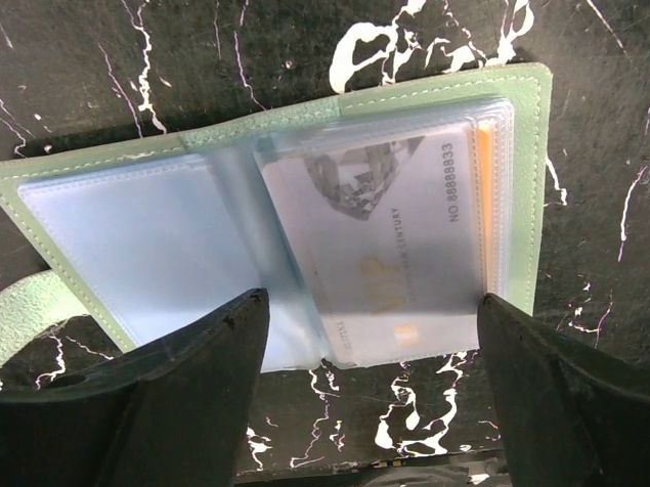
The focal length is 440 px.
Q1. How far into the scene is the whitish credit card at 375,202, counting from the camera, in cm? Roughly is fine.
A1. About 12 cm

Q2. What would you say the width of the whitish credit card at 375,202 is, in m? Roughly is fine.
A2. About 0.06 m

